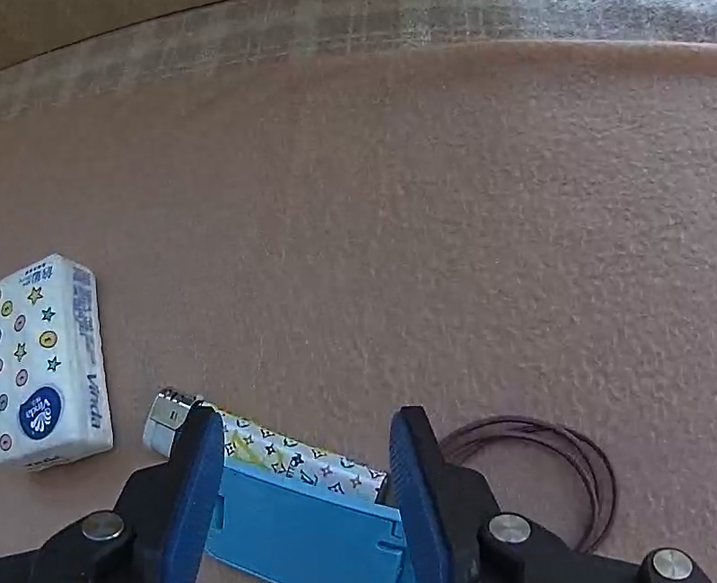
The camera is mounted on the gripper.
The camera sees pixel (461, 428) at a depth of 6.0 inches.
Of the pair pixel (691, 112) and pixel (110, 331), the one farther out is pixel (110, 331).
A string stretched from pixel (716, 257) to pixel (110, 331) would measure 8.5 inches.
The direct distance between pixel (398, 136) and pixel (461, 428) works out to 4.0 inches.
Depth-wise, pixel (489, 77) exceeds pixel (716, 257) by 1.6 inches.
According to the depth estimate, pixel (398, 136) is 7.5 inches from the camera.
